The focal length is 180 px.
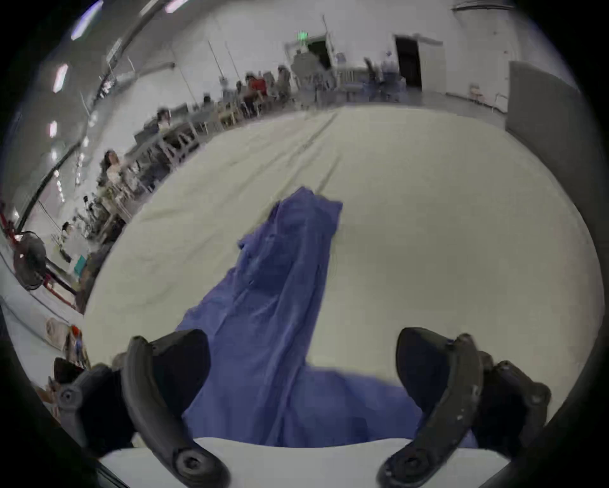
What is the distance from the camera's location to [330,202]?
1.002 feet

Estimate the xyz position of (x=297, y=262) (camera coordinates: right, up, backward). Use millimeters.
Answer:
(-9, -24, -231)

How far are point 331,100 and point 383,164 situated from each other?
11.952 feet

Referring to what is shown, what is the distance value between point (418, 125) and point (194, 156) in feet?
3.728

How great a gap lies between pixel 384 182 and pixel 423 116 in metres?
0.606

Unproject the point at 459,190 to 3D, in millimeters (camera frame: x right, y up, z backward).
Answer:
(309, 108, -262)

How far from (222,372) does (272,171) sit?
1.431 feet

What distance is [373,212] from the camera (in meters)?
0.278

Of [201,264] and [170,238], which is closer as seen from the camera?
[201,264]

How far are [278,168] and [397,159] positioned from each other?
29.8 cm

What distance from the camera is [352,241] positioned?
0.838 feet

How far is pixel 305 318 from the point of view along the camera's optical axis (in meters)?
0.202

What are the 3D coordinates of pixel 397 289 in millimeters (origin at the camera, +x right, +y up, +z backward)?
(114, -55, -197)

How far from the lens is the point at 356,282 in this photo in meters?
0.217

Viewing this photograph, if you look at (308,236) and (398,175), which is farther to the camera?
(398,175)

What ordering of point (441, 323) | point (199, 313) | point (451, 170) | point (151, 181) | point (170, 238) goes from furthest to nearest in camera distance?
point (151, 181)
point (170, 238)
point (451, 170)
point (199, 313)
point (441, 323)

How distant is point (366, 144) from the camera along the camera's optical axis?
0.428 meters

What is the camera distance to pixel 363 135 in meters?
0.465

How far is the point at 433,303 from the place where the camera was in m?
0.173

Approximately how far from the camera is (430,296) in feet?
0.588

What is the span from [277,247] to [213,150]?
2.765 feet

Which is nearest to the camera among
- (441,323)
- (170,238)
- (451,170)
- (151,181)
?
(441,323)

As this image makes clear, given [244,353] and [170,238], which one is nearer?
[244,353]
